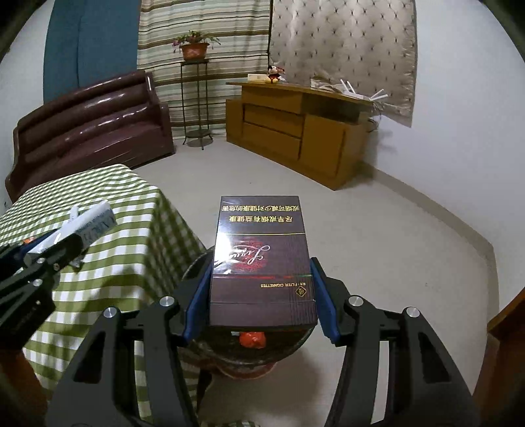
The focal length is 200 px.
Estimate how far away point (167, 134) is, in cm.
159.6
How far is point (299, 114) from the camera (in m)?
1.209
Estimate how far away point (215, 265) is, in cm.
9.9
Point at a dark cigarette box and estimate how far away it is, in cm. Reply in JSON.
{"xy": [261, 279], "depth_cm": 9.6}
